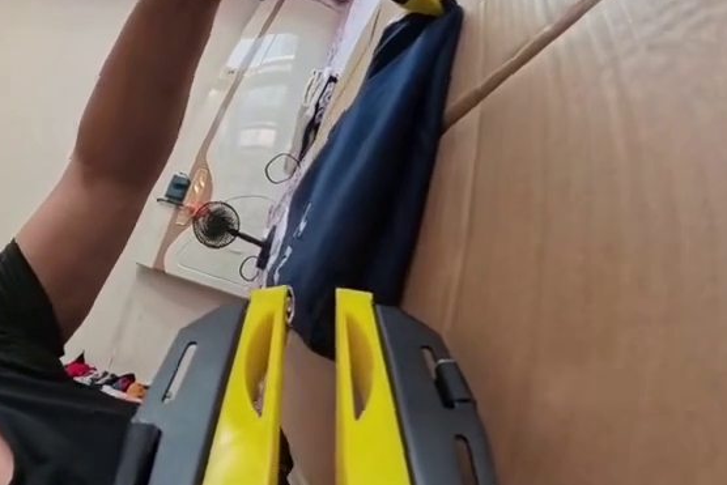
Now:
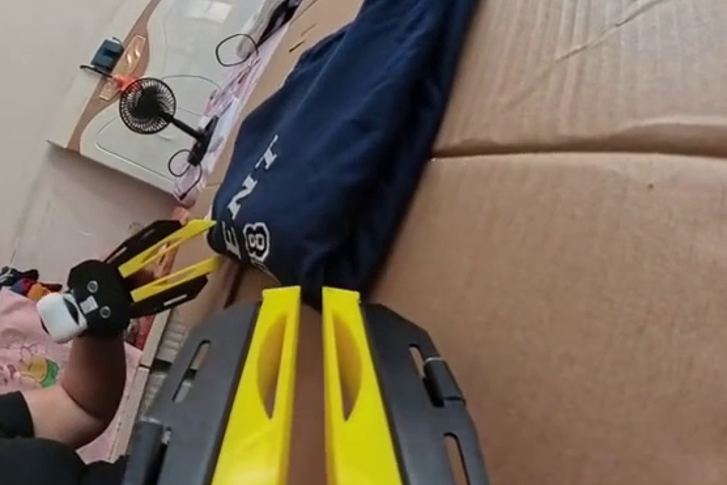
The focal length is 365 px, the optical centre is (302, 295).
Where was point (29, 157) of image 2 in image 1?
[120, 278]
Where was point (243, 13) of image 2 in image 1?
[284, 135]
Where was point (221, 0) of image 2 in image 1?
[266, 127]
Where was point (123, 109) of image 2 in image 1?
[196, 230]
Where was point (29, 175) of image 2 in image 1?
[122, 294]
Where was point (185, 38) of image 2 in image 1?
[240, 165]
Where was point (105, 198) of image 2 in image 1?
[189, 307]
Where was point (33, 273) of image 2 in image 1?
[130, 376]
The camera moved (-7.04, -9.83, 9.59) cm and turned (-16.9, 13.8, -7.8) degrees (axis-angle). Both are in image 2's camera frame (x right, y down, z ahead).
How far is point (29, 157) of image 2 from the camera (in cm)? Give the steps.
Same point in image 1: (120, 278)
Lens distortion: too large to triangulate
Estimated depth ≈ 110.6 cm
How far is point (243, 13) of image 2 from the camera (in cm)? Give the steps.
Same point in image 1: (284, 135)
Lens distortion: too large to triangulate
Estimated depth ≈ 119.5 cm
